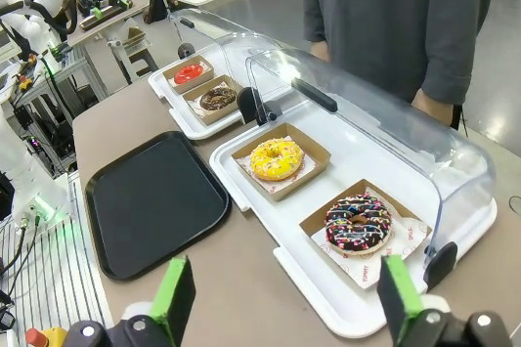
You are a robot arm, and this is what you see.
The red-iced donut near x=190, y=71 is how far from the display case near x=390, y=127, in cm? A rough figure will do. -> approx. 73 cm
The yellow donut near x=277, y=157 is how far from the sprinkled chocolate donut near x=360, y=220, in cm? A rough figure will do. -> approx. 20 cm
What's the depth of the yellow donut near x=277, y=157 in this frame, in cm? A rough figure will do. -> approx. 60 cm
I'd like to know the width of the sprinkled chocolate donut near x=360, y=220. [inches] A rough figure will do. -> approx. 3 in
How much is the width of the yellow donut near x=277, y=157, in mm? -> approx. 89 mm
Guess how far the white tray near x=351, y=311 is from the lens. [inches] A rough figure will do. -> approx. 16 in
